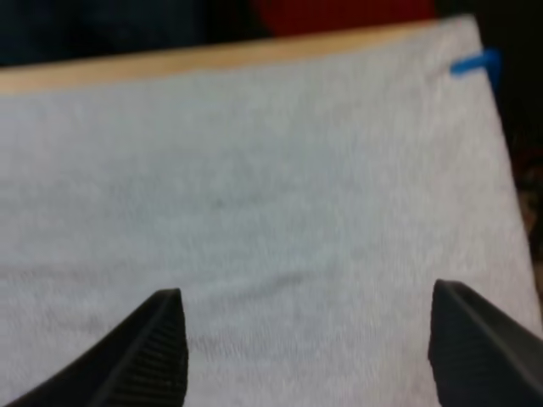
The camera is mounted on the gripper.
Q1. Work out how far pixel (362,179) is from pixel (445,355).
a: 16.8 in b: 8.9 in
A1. a

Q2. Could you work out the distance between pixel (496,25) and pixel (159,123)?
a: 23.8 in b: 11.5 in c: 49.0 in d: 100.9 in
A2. a

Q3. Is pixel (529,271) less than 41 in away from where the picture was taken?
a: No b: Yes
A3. b

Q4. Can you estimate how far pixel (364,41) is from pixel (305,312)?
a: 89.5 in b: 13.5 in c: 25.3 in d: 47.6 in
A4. b

